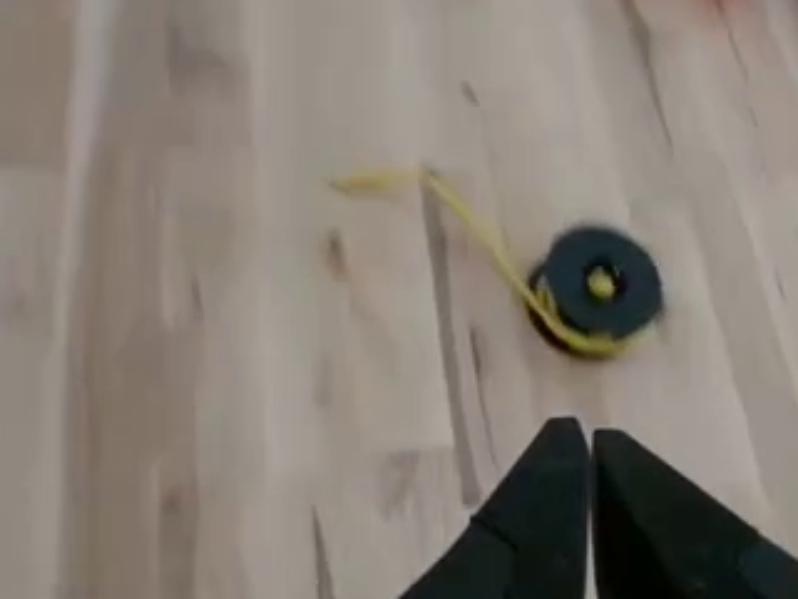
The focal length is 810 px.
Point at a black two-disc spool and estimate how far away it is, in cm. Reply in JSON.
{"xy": [595, 277], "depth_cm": 42.3}
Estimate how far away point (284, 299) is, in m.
0.401
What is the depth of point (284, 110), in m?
0.447
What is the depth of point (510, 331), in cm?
43.7
